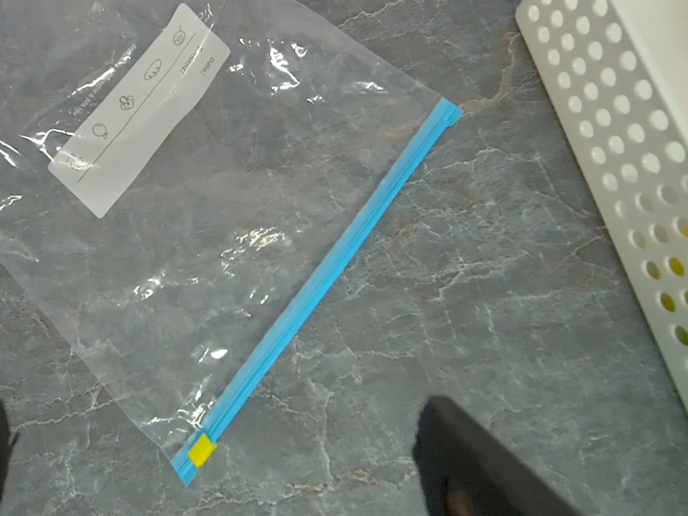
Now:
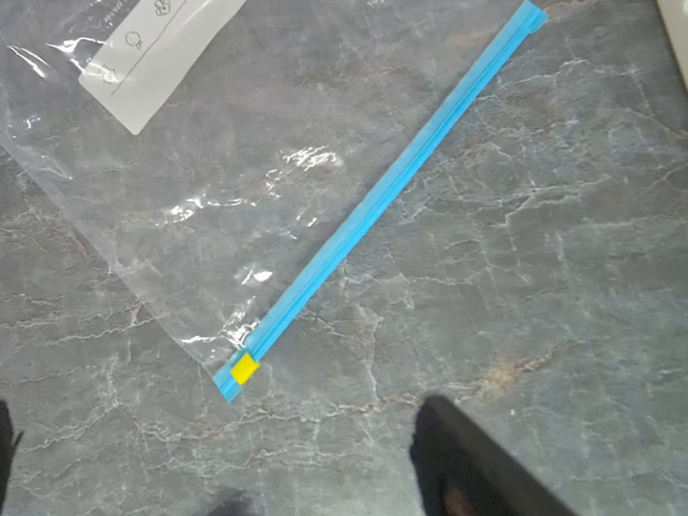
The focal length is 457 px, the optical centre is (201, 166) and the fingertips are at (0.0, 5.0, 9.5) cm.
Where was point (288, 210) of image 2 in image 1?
[242, 288]
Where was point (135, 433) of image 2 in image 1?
out of view
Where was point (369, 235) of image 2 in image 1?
[317, 311]
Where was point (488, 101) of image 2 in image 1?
[417, 185]
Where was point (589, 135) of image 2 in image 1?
[506, 215]
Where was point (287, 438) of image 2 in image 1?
out of view
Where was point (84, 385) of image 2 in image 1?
[42, 474]
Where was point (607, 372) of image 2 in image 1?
[542, 441]
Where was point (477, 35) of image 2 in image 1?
[403, 127]
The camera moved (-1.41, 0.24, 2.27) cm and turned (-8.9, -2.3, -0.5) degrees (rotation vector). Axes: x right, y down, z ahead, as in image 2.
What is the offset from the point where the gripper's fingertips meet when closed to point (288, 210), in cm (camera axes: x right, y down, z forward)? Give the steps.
Match in image 1: (242, 288)
Lens distortion: small
Corrected for the turn = (242, 288) rotated by (8.9, 2.3, 0.5) degrees = (258, 215)
Parallax in x = 258 - 288 = -30 px
Pixels from centre = 258 - 201 = 57 px
Depth = (focal length * move right - pixels from centre * move ahead) / parallax = (457 * (-1.41) - 57 * 2.27) / (-30) = (-644.37 - 129.39) / (-30) = -773.76 / (-30) = 25.8 cm
Right of the camera ≈ 4.9 cm
Down from the camera ≈ 2.3 cm
Offset = (right, down, depth) - fingertips = (4.9, 2.3, 25.8) - (0.0, 5.0, 9.5) = (4.9, -2.7, 16.3) cm
Between the fingers? no
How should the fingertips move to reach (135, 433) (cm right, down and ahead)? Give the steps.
Match in image 1: out of view, so can't triangulate
Estimated depth ≈ 26.6 cm
Right of the camera ≈ -3.9 cm
Down from the camera ≈ 14.6 cm
Offset = (right, down, depth) - fingertips = (-3.9, 14.6, 26.6) - (0.0, 5.0, 9.5) = (-3.9, 9.6, 17.1) cm
Between the fingers? no
